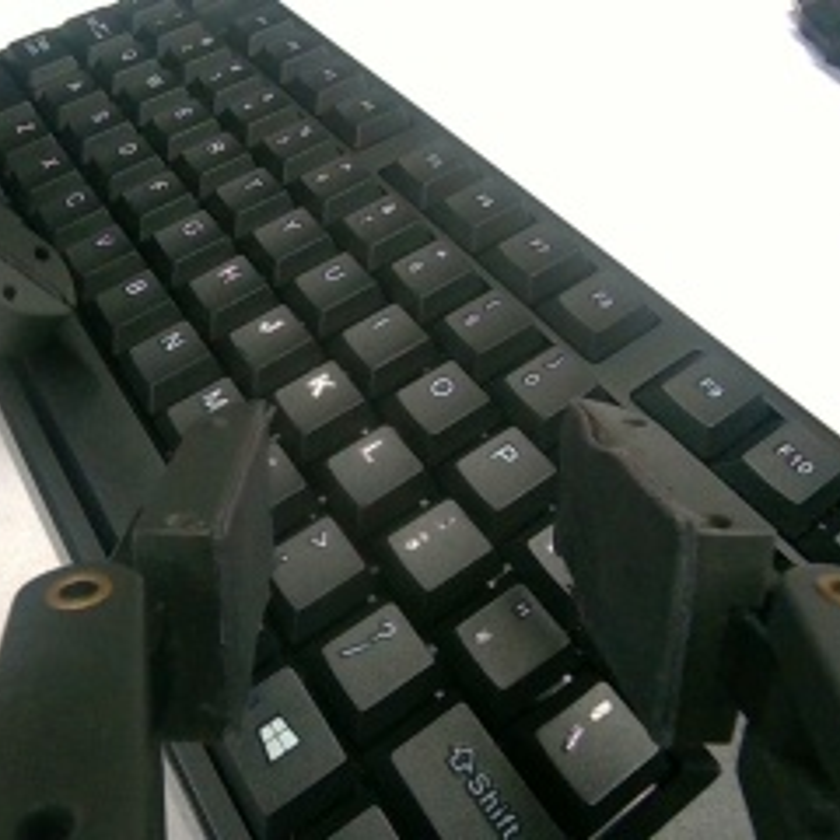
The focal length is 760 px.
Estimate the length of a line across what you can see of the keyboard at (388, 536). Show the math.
Physical span: about 13.1 cm
Edges: (188, 788), (611, 257)
Span in the image = sqrt((611 - 188)^2 + (788 - 257)^2) = 679 px
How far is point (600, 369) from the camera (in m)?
0.150
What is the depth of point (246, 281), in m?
0.166
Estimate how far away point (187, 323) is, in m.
0.161
